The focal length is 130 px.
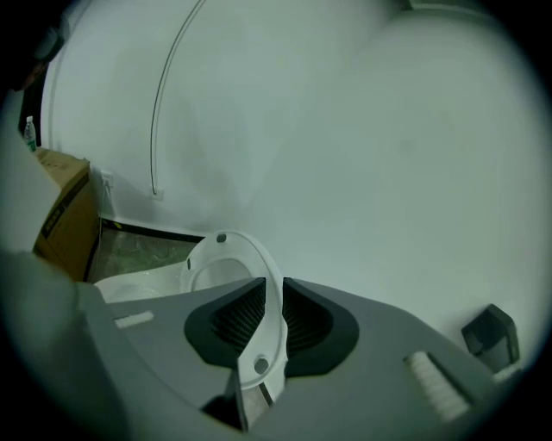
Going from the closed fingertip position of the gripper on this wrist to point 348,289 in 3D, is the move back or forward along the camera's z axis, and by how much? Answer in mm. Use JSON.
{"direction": "forward", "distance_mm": 215}

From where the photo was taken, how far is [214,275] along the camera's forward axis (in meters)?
0.292

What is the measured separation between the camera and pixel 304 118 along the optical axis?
61.2cm

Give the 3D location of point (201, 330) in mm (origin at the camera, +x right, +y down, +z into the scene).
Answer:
(-29, 44, 37)

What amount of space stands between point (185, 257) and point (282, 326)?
0.989m

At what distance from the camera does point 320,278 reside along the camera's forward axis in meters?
0.399

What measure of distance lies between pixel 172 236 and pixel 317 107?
1274mm

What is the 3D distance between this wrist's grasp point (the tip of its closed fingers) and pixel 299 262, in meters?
0.401

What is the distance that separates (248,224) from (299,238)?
42.2cm

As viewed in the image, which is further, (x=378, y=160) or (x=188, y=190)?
(x=188, y=190)

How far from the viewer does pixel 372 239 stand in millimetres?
306

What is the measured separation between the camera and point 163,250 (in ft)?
2.518

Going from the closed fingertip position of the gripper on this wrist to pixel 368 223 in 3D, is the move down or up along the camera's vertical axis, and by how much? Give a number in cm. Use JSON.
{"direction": "up", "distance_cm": 3.7}

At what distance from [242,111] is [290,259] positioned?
720 mm

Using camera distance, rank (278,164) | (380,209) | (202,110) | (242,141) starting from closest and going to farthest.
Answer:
(380,209) → (202,110) → (242,141) → (278,164)

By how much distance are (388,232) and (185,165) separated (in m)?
0.897

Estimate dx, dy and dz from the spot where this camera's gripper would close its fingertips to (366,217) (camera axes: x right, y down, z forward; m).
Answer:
(0.266, -0.054, 0.220)

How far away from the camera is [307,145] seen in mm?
562

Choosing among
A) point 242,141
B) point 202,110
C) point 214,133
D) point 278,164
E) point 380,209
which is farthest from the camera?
point 278,164

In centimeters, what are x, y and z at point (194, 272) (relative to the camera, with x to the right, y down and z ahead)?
(-23.6, 16.0, 32.7)

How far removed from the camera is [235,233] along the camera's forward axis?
0.271 m

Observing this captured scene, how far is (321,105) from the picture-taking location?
53.1cm

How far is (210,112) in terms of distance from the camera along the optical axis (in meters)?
0.471

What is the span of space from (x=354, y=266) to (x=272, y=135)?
2.381 feet

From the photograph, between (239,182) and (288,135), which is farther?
(239,182)

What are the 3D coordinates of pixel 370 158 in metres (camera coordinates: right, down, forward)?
(0.299, -0.189, 0.338)

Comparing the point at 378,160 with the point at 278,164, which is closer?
the point at 378,160
